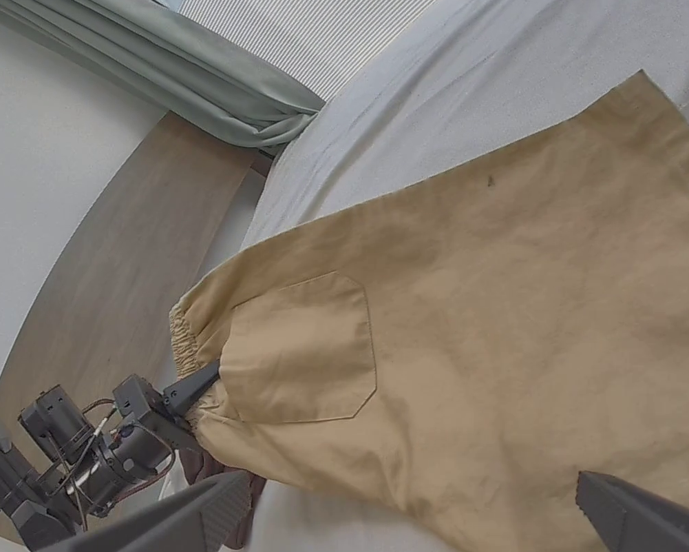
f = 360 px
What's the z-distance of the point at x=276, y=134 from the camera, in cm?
About 132.3 cm.
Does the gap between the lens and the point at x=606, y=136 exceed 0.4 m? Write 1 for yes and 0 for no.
0
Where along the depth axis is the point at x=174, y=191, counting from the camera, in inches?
About 46.7 in.
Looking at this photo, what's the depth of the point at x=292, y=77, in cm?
About 126.3 cm.
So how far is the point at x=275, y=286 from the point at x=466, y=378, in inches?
About 6.9 in.
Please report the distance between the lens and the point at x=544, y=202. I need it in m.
About 0.208 m.
